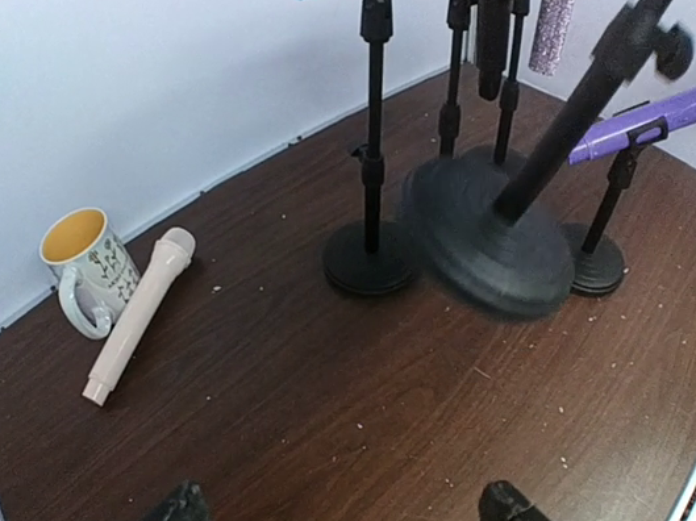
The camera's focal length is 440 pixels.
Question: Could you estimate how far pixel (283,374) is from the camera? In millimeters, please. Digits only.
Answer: 426

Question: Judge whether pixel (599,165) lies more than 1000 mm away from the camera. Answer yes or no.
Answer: No

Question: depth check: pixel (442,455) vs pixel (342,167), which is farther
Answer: pixel (342,167)

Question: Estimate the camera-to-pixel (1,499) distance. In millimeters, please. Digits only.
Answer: 325

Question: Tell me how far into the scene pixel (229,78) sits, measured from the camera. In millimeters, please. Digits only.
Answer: 599

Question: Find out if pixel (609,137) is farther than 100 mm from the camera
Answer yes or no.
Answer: Yes

